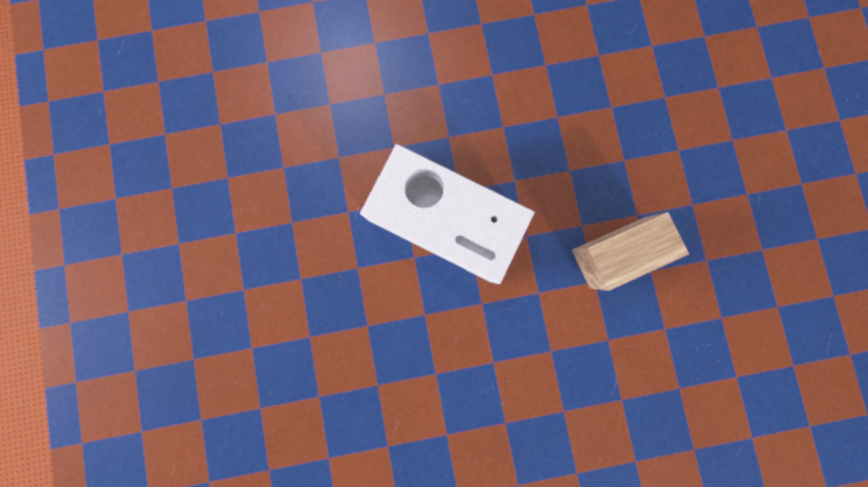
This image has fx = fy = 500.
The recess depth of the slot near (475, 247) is 0.7 centimetres.
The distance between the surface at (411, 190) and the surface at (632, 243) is 15.6 centimetres.
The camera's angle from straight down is 3 degrees.
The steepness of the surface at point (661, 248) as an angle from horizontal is 0 degrees.
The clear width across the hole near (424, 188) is 2.6 centimetres.
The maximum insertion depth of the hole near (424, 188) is 2.6 centimetres.
